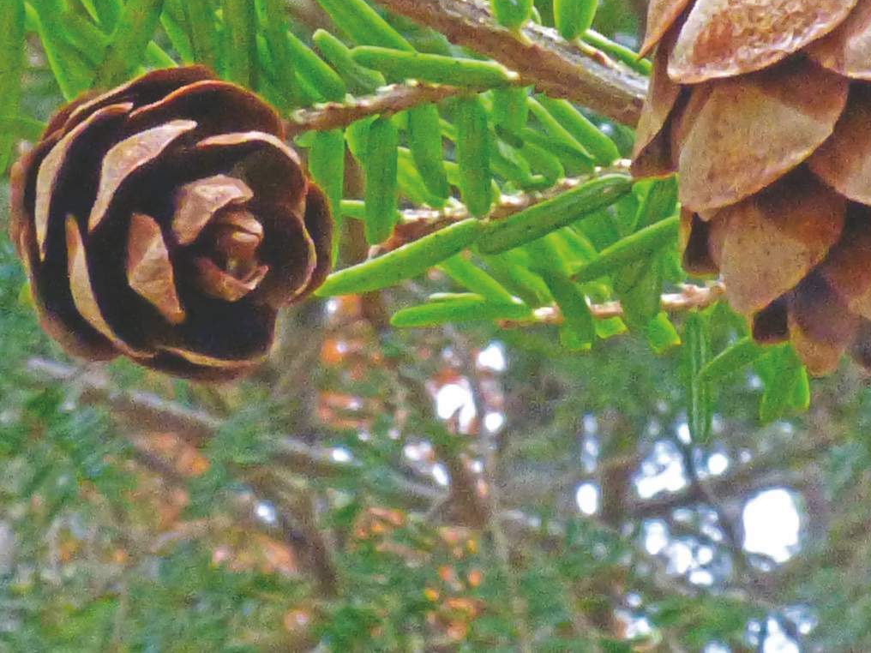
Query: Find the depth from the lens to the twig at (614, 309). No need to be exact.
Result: around 91 millimeters
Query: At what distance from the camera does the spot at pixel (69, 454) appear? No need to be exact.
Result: around 105 millimeters
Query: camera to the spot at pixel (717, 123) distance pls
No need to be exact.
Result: around 65 millimeters
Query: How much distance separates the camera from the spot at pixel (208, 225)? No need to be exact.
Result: around 70 millimeters
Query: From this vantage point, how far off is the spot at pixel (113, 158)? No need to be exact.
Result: around 69 millimeters
